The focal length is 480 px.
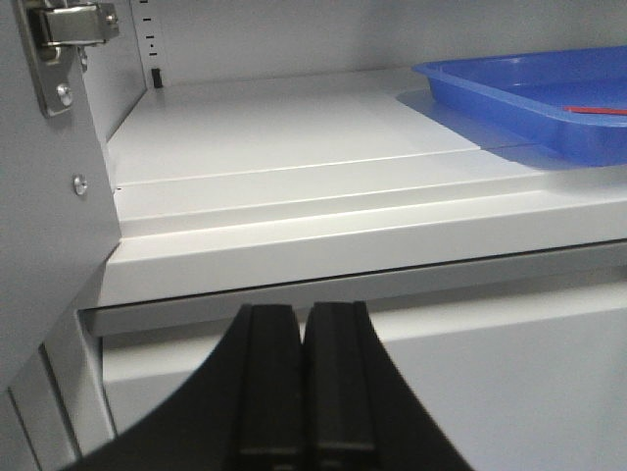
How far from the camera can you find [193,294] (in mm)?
244

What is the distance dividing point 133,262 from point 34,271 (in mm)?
61

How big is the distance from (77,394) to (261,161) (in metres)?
0.172

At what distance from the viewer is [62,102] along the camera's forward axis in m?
0.191

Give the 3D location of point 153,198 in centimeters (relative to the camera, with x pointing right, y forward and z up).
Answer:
(-8.4, 27.4, 0.9)

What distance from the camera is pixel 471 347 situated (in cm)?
26.9

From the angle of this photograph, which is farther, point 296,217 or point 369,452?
point 296,217

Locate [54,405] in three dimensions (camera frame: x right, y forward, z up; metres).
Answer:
(-0.125, 0.247, -0.097)

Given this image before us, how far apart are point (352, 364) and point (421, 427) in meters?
0.016

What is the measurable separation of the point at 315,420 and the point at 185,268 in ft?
0.555

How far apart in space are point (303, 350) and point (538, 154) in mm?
260

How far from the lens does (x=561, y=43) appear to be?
2.258ft

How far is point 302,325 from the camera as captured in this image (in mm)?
264

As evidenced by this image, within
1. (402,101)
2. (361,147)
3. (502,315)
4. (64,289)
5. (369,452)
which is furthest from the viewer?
(402,101)

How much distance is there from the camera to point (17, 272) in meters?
0.159

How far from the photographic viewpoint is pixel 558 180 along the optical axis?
270 mm

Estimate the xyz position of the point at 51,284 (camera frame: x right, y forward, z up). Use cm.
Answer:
(-9.1, 17.7, -2.5)

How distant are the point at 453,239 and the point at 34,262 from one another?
0.612 feet

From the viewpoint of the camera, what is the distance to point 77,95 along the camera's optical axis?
0.683ft

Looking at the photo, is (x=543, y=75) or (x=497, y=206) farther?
(x=543, y=75)

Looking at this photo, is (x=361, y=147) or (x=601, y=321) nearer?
(x=601, y=321)

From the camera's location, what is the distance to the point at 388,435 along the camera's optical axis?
0.073 metres

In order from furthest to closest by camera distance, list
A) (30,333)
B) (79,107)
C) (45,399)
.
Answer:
(45,399) → (79,107) → (30,333)
